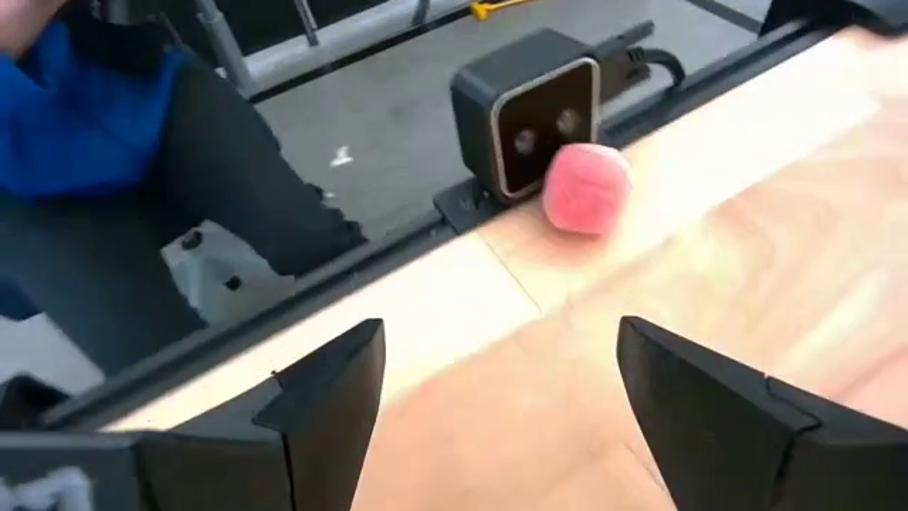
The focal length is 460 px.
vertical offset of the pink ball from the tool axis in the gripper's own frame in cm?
up: 2.7
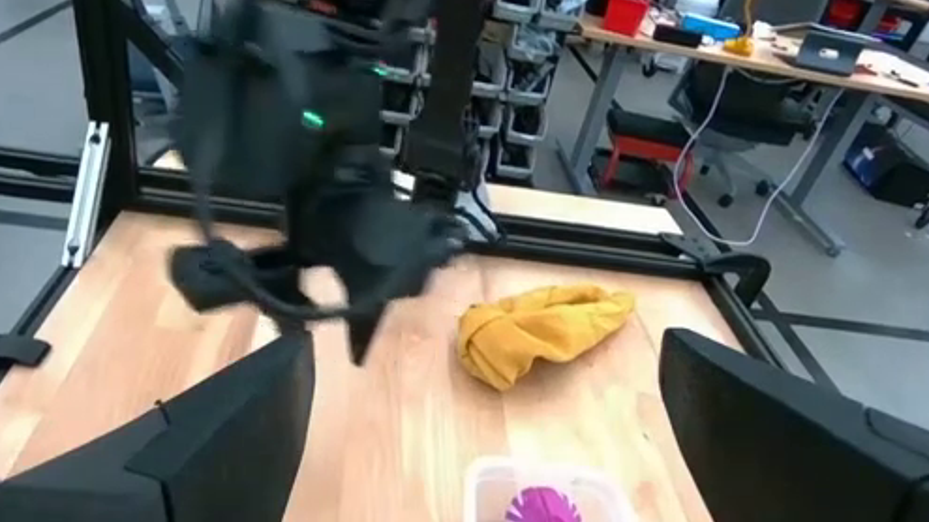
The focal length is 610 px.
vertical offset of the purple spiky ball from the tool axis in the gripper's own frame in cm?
down: 26.7
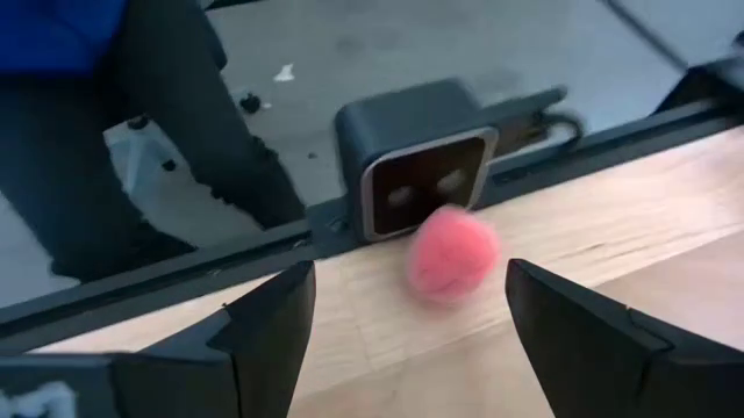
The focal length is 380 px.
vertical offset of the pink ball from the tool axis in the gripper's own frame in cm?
up: 0.1
